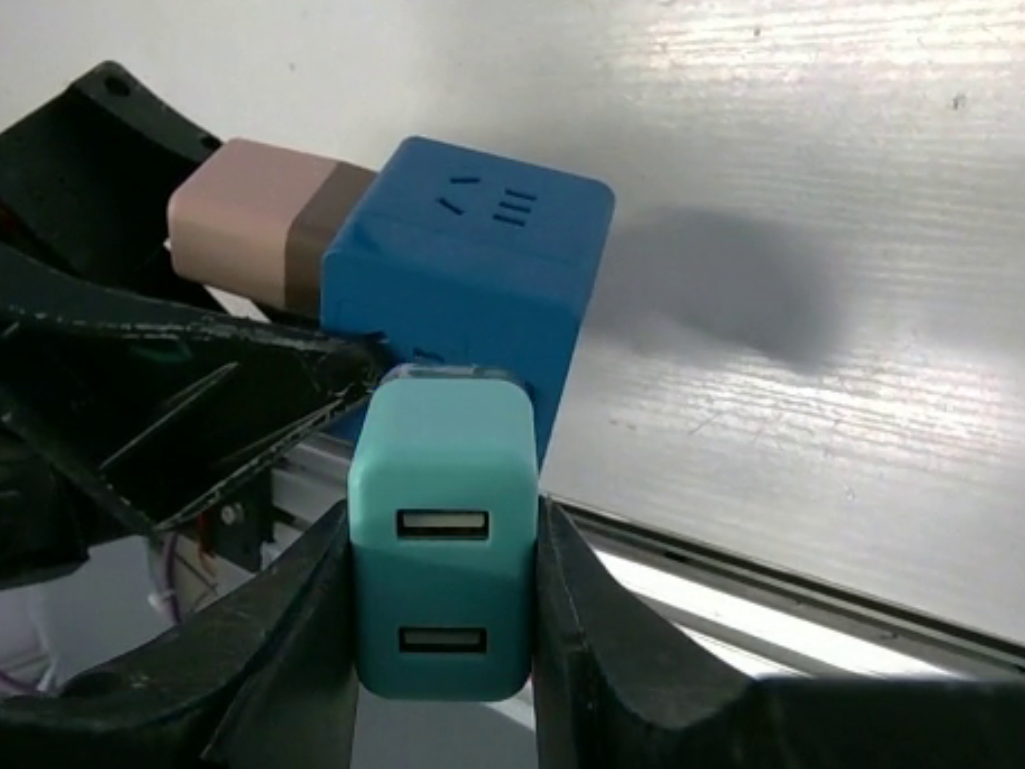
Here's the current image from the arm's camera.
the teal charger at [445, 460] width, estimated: 2.5 cm.
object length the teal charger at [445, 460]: 5.1 cm.
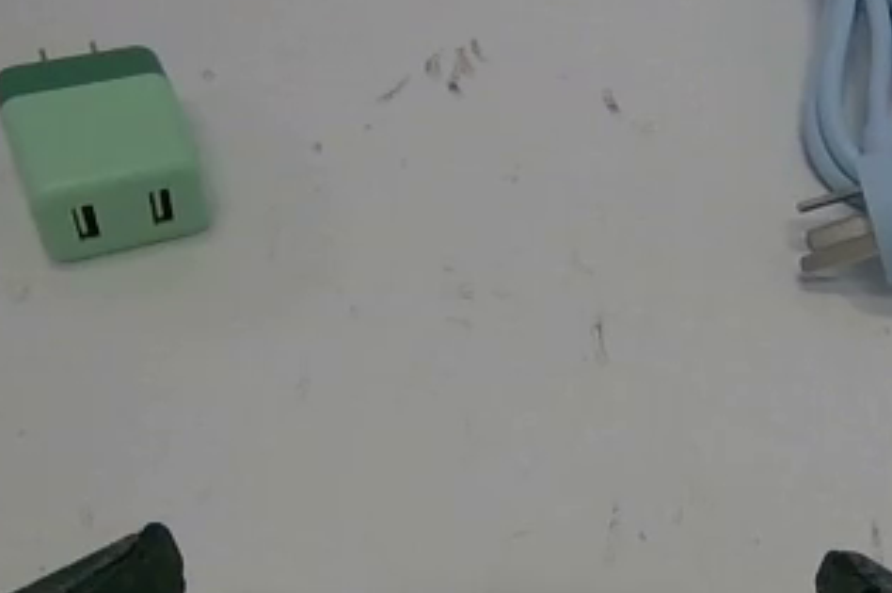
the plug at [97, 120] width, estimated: 4.1 cm.
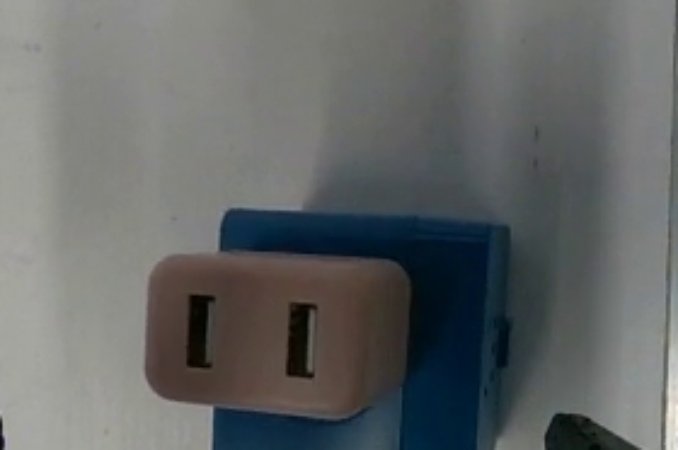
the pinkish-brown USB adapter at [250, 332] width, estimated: 2.6 cm.
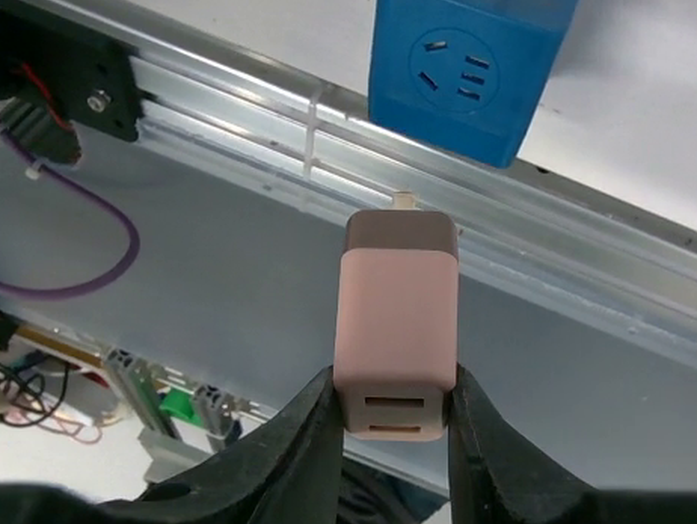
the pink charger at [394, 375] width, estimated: 2.6 cm.
